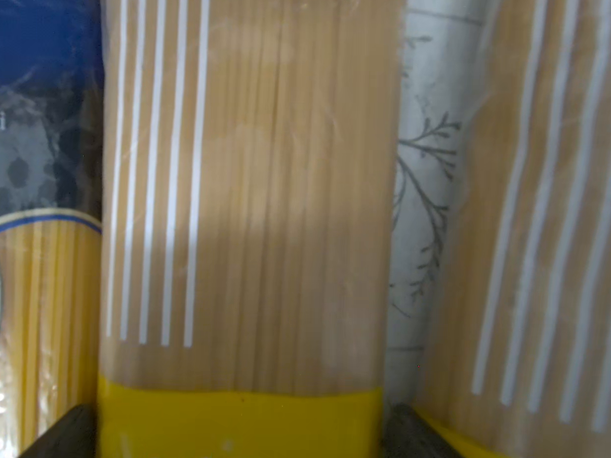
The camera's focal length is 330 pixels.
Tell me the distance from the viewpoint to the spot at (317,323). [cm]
8.6 centimeters

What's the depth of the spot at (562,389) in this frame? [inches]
3.5 inches

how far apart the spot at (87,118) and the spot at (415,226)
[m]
0.106 meters

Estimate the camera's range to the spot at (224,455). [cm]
7.9 centimeters

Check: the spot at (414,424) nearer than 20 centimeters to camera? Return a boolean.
true

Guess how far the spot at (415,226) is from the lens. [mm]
116 millimeters

